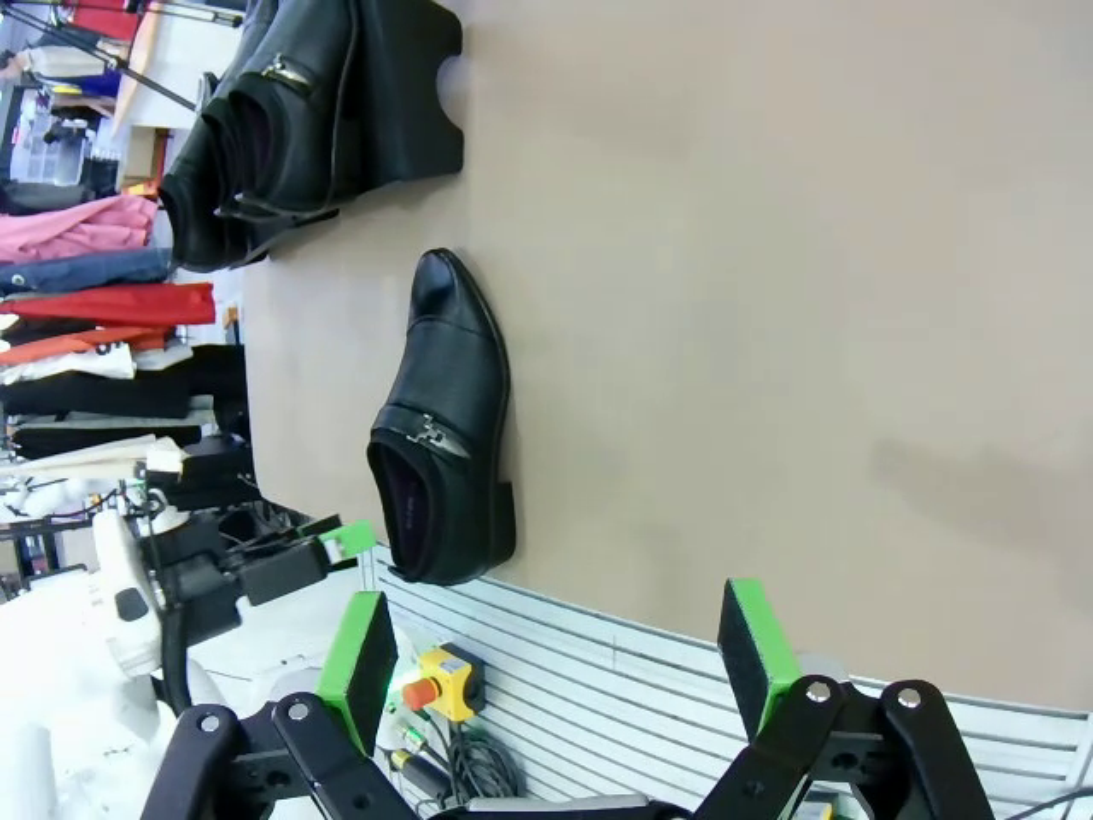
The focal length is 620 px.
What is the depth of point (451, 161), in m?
0.504
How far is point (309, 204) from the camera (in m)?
0.471
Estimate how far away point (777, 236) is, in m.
0.335
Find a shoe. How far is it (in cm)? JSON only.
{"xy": [434, 448], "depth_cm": 45.5}
